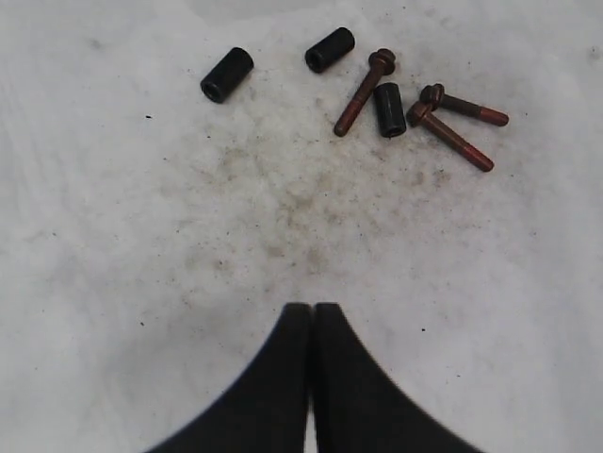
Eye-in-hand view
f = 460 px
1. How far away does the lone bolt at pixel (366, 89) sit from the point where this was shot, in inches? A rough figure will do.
Around 13 inches.
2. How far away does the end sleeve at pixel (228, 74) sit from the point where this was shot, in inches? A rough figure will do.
Around 11 inches.
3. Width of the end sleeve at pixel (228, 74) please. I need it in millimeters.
Around 17 millimeters.
